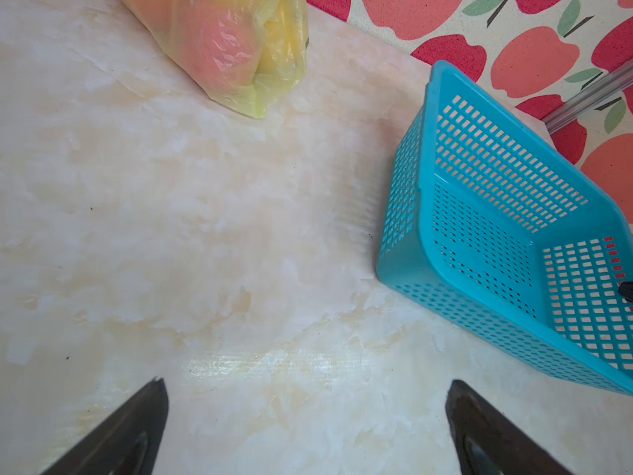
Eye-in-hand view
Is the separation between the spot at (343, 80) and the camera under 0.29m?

No

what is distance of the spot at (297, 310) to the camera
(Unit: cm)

25.3cm

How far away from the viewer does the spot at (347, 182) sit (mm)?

337mm

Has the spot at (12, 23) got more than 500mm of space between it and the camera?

No

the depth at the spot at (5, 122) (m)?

0.198m

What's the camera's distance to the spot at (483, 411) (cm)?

7.7cm

